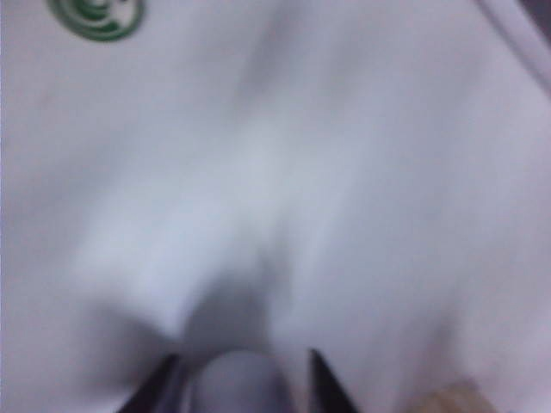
Looking through the camera, the point at 219,360 is about 10 centimeters away.
Measured from the camera, the point at 15,21 is 7 centimeters away.
The distance from the camera to the point at 213,233 is 10 centimeters.
The point at 45,208 sits 8 centimeters from the camera.
